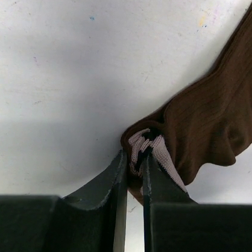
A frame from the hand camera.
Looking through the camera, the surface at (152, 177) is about 0.098 m away.
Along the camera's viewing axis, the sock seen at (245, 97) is 0.173 m out.
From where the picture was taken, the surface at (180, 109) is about 0.154 m away.
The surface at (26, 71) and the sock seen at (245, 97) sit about 0.150 m from each other.
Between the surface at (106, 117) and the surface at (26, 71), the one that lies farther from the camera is the surface at (106, 117).
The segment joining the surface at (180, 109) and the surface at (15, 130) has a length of 0.097 m.
